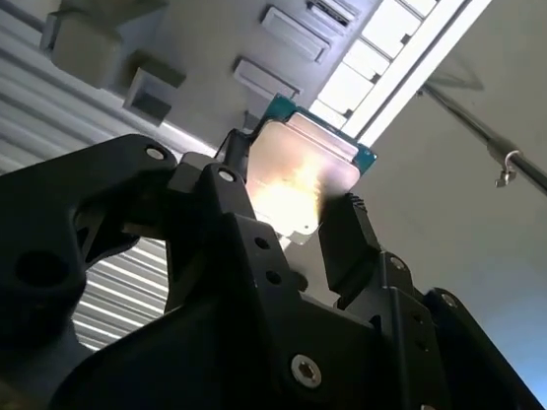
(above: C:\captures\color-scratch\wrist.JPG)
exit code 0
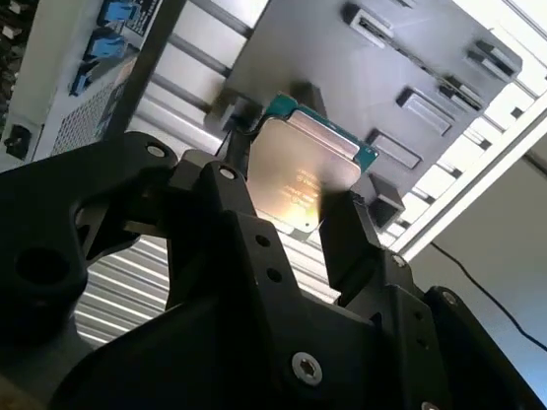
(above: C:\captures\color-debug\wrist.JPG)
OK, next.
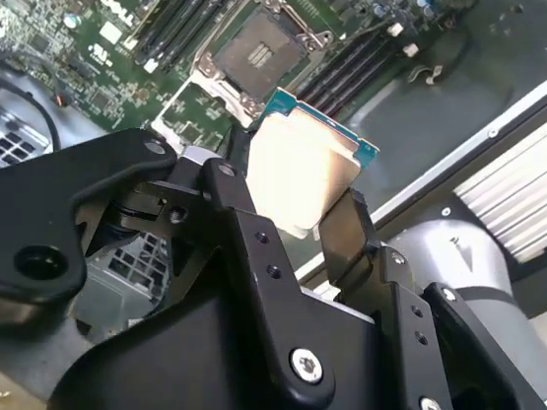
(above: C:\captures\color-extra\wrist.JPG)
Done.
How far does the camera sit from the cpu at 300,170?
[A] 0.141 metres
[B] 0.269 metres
A
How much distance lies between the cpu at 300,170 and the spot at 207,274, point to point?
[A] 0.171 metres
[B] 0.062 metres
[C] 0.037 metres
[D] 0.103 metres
B
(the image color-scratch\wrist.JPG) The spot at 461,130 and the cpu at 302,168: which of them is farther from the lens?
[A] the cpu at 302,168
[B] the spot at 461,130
B
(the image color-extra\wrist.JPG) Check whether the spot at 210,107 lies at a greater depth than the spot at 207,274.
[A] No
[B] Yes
B
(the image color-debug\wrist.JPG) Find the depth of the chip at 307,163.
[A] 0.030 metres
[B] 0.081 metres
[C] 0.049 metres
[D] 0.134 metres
D
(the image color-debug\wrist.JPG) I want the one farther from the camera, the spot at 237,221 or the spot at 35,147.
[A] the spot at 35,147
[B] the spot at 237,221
A
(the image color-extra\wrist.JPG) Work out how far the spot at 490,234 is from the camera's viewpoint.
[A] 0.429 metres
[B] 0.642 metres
A
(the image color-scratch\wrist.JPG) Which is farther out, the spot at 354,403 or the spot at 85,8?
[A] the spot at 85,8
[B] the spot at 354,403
A
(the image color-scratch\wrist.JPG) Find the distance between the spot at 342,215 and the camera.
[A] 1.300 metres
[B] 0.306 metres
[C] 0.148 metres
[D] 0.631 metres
C
